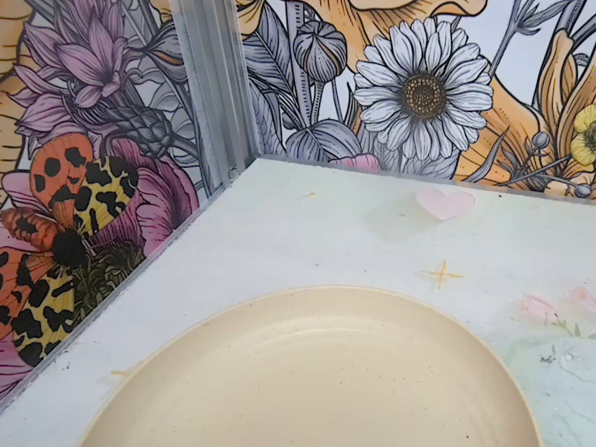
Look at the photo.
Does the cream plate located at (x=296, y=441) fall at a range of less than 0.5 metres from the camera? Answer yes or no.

Yes.

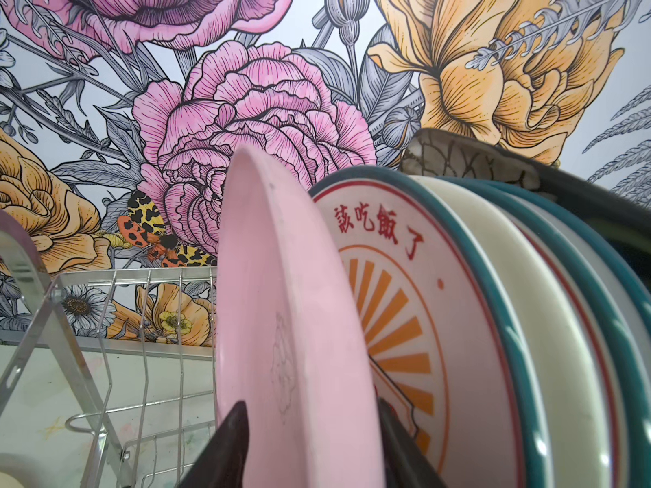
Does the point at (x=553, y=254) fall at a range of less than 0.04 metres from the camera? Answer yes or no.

No.

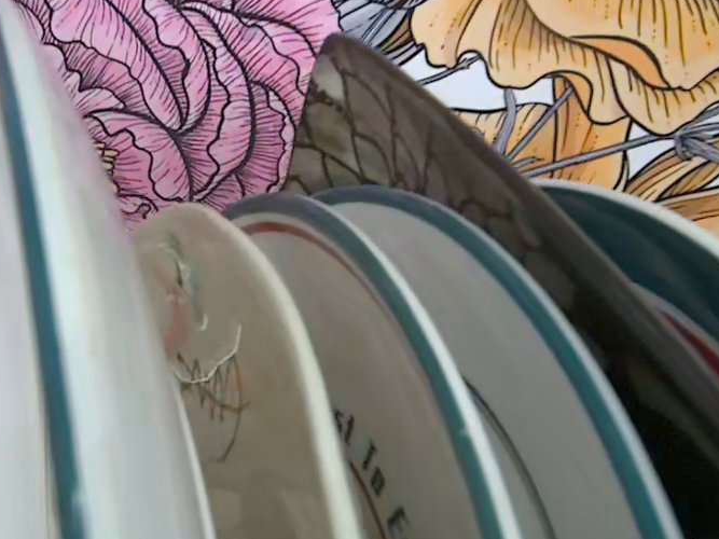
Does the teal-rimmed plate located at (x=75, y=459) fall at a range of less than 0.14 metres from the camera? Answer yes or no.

Yes.

